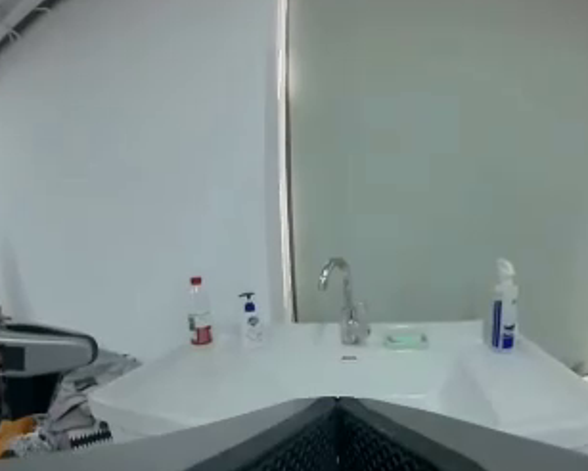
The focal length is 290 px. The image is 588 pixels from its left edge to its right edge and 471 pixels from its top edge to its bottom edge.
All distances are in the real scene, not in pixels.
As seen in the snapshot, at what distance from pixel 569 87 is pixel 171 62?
1.617 metres

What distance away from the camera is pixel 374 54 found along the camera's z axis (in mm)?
1010

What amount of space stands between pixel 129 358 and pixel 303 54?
141.2 centimetres

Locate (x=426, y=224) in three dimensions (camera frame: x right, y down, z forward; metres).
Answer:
(0.472, -0.041, 0.970)

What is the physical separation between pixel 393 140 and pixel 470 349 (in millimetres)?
754

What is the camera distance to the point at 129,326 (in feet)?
3.595

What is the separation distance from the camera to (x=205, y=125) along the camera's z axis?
3.301 feet

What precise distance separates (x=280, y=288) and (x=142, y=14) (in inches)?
54.58

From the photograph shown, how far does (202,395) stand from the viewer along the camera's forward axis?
53.9cm

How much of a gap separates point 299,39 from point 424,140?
2.186ft

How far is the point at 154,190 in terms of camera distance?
1.059 m

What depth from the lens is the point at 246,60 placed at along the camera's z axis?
975mm

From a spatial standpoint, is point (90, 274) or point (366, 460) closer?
point (366, 460)

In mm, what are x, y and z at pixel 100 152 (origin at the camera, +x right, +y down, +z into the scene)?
(-837, -359, 1143)

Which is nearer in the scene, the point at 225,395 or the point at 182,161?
the point at 225,395

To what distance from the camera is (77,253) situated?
1177mm

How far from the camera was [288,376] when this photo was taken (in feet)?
2.100

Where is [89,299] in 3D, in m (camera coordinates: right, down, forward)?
(-0.913, 0.269, 1.159)

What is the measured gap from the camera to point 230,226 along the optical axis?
0.972m

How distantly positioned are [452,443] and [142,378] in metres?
0.737

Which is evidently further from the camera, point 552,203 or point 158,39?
point 158,39

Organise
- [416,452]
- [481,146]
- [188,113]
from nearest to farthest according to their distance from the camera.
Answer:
[416,452]
[481,146]
[188,113]

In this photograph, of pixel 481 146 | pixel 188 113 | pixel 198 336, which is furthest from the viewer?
pixel 188 113
